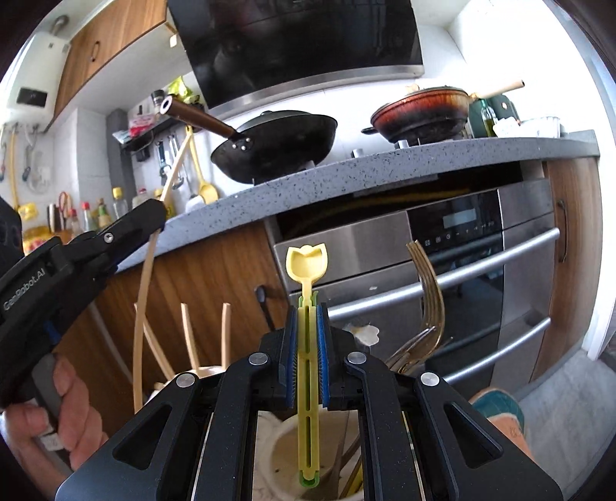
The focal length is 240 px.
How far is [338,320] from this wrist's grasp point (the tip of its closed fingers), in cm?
18.8

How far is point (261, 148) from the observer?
0.479 metres

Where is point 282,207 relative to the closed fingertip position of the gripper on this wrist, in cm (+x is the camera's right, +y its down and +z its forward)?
(-3.4, -9.6, 16.6)

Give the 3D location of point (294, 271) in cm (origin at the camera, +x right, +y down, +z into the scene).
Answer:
(-0.8, 1.0, 14.3)

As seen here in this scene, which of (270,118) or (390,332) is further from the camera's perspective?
(270,118)

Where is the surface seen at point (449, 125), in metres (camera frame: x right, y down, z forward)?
(0.369, -0.337, 0.469)

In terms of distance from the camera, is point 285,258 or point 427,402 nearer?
point 427,402

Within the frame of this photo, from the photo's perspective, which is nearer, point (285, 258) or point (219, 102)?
point (285, 258)

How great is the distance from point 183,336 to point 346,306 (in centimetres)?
30.0

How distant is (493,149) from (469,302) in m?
0.266

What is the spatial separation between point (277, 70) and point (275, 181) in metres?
0.705

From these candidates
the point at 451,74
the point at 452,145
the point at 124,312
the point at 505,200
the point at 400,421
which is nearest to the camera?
the point at 400,421

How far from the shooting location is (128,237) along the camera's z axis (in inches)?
3.82

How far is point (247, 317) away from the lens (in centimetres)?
36.0

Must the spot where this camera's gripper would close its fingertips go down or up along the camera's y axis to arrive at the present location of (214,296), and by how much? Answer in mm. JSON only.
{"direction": "down", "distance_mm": 30}

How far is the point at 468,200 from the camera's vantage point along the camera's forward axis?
0.312 meters

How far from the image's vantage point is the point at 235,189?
0.867 metres

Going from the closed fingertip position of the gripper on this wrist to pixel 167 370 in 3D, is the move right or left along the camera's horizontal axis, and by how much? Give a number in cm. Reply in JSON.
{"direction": "left", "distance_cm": 10.0}

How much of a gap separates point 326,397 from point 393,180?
27.8cm

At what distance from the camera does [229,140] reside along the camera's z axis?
1.500 ft

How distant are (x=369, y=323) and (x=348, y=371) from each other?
299mm

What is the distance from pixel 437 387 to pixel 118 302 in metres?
0.540

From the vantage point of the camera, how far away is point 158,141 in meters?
0.774

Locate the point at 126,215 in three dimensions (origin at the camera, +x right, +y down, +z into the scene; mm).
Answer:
(-96, -21, 97)

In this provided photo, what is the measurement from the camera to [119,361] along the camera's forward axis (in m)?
0.398

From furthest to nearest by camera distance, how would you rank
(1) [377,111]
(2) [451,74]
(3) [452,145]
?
(2) [451,74] > (1) [377,111] > (3) [452,145]

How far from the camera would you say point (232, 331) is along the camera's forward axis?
36.7 cm
